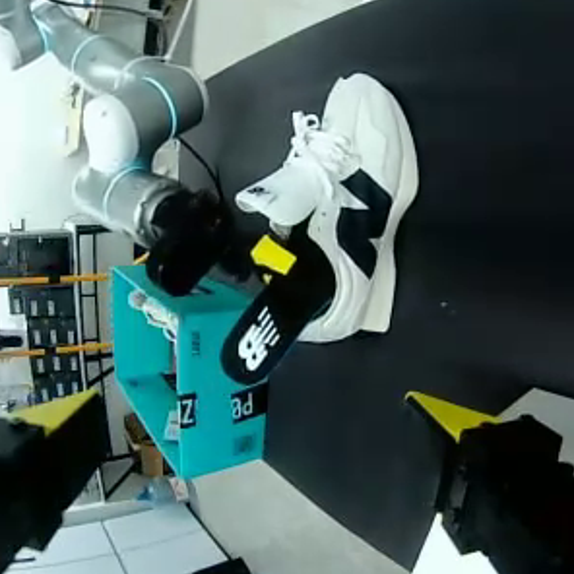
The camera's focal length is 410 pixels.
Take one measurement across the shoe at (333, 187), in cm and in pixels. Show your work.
Actual size ~ 23.5 cm
Edges: (299, 114), (391, 311)
Size in pixels = sqrt((391 - 299)**2 + (311 - 114)**2) = 217 px
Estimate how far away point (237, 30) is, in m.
2.123
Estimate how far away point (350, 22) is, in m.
0.450
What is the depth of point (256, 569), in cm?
220.1
